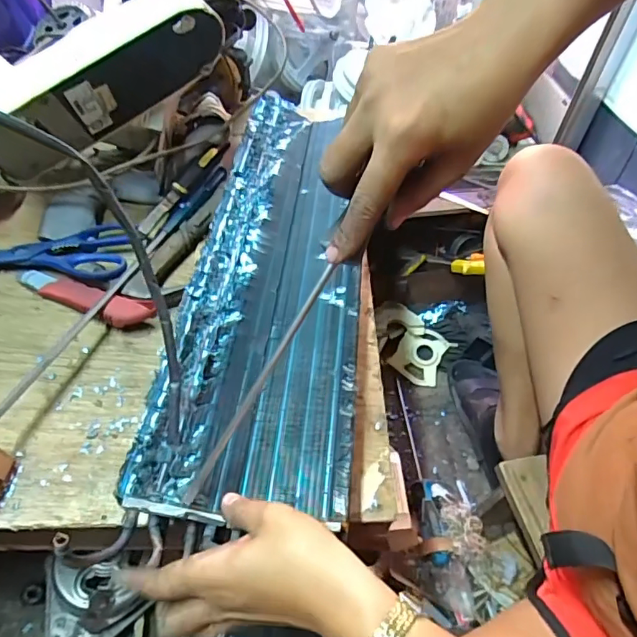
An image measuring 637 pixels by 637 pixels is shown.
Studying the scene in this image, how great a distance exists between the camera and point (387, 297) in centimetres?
89.2

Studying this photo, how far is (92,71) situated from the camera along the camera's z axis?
0.46 meters

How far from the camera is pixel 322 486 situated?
363 mm

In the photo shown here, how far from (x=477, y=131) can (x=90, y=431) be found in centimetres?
37.0

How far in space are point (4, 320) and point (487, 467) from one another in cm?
65.1

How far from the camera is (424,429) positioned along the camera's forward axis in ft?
2.65

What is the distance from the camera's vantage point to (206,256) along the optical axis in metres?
0.49

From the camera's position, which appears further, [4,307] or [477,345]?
[477,345]

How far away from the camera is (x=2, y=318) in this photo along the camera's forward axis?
0.49 metres

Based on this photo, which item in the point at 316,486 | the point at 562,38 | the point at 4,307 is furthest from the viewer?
the point at 4,307

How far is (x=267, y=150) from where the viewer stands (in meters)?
0.63

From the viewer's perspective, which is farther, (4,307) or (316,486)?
(4,307)

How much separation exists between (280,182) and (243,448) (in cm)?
34.3

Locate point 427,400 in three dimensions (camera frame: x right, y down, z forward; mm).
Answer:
(188, 141, 847)

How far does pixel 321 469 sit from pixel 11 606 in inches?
19.59

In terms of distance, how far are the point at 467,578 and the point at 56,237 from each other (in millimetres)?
651

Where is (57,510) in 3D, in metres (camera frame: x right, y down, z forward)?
(-0.191, 0.141, 0.380)

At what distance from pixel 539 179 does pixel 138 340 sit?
0.47 meters

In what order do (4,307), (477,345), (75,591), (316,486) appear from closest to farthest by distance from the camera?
(316,486) → (4,307) → (75,591) → (477,345)

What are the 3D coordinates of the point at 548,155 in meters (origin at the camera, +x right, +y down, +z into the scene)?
(0.275, -0.194, 0.571)

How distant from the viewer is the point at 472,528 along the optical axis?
0.66 metres

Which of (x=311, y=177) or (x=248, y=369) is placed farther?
(x=311, y=177)

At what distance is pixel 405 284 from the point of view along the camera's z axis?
0.88 metres
